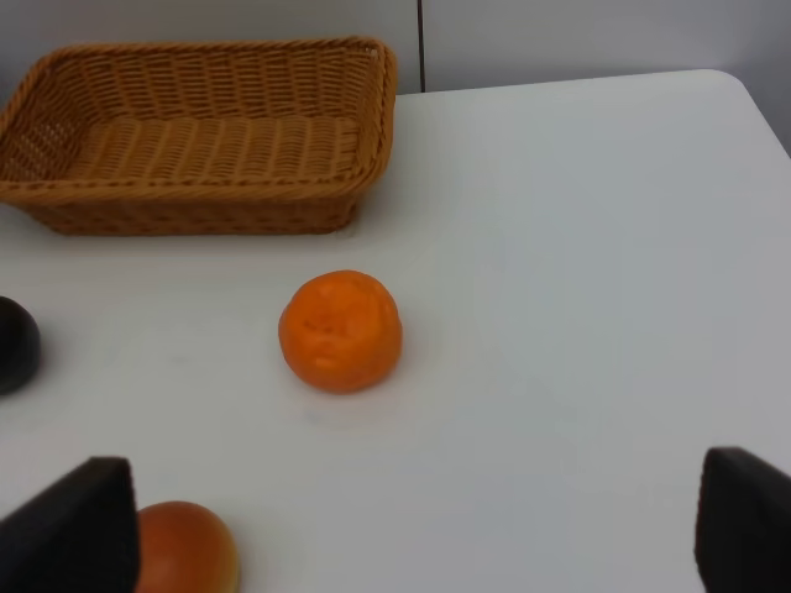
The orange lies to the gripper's left.
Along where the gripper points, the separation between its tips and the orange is 28 cm.
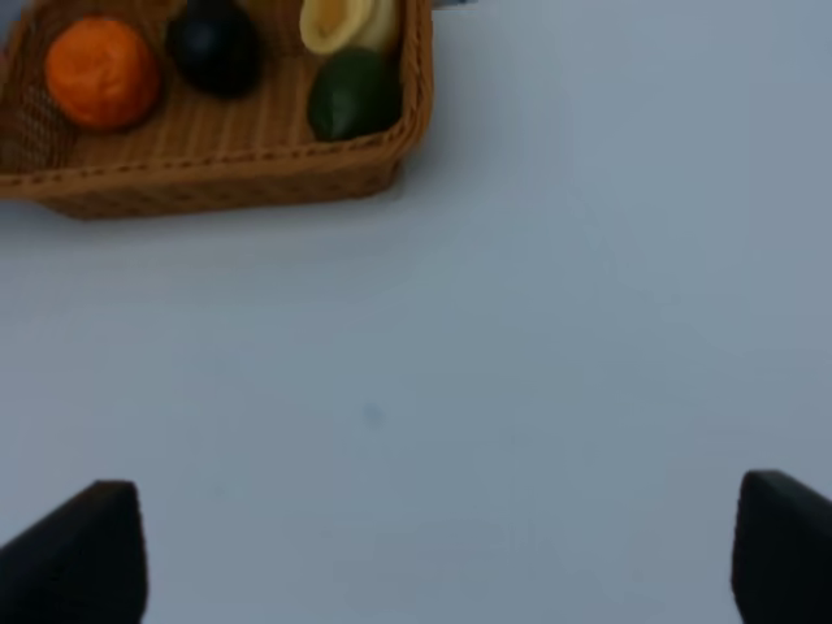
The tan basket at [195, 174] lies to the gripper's left.
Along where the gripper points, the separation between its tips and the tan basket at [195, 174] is 35 cm.
